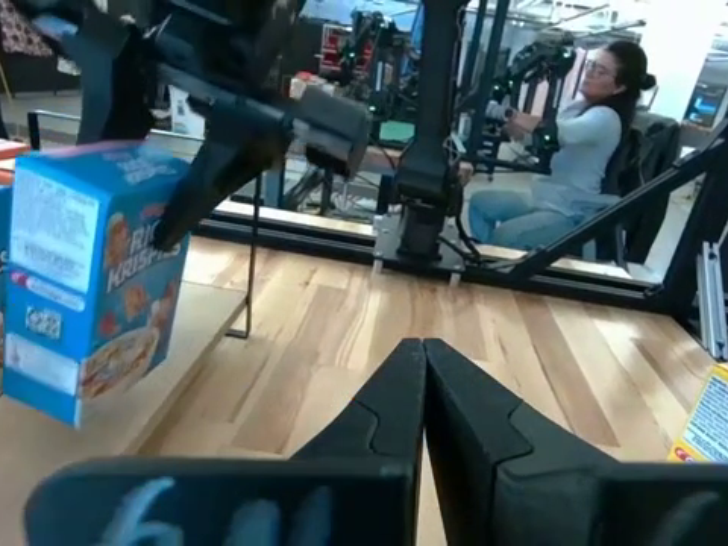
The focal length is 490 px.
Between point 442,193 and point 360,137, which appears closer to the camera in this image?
point 360,137

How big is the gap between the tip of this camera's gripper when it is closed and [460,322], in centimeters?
47.3

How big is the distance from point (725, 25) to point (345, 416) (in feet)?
16.782

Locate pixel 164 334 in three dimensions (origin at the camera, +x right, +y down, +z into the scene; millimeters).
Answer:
(-112, 35, 281)

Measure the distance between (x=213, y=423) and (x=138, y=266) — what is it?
0.175 meters

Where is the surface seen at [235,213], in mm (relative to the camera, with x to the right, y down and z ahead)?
(-200, -94, 778)

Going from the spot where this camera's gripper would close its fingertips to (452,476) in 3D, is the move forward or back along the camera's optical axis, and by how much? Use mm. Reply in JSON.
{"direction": "back", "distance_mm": 31}

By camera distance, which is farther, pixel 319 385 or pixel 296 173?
pixel 296 173

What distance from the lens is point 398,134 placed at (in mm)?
1838

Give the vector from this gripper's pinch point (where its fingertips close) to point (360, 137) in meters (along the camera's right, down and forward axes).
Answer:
(-0.016, -0.090, 0.144)

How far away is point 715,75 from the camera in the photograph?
3.907 meters

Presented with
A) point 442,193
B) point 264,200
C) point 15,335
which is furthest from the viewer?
point 264,200

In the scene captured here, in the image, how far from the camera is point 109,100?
234mm

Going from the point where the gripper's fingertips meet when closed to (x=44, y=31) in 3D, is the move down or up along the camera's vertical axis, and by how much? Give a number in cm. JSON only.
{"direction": "up", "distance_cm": 13.7}

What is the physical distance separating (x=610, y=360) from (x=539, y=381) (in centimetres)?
11.6

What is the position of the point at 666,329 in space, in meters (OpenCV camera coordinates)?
(0.400, 0.075, 0.630)

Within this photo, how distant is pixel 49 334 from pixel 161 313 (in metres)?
0.058

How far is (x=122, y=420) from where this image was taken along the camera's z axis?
29.5cm

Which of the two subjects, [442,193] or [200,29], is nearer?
[200,29]

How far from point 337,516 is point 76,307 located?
21.6cm

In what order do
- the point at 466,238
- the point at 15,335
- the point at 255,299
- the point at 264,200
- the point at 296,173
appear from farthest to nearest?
the point at 296,173
the point at 264,200
the point at 466,238
the point at 255,299
the point at 15,335

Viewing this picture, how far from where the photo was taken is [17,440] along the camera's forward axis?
0.270 m

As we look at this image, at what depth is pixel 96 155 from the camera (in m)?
0.222

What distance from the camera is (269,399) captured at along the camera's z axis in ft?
1.310

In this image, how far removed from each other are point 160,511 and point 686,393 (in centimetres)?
57.8

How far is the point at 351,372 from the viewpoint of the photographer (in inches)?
17.74

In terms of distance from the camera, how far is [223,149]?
237 mm
